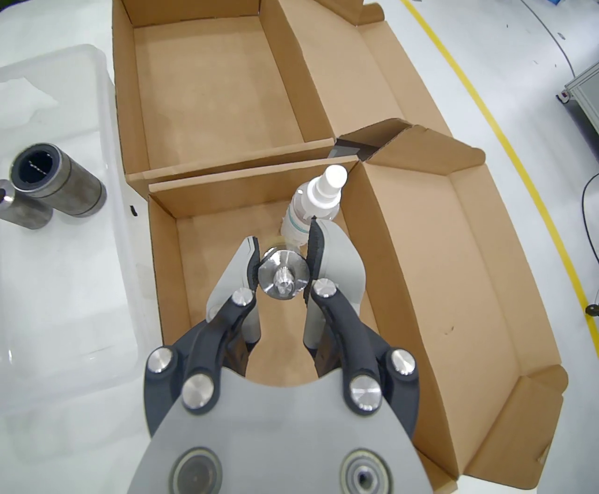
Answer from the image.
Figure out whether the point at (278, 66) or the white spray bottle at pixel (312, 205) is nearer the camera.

The white spray bottle at pixel (312, 205)

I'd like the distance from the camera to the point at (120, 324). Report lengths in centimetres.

23.3 cm

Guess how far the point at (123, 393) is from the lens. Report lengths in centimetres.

21.9 cm

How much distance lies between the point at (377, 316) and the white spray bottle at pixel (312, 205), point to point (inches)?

6.8 in

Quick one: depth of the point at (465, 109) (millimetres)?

1297 mm

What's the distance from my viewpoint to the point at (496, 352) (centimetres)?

25.8 cm

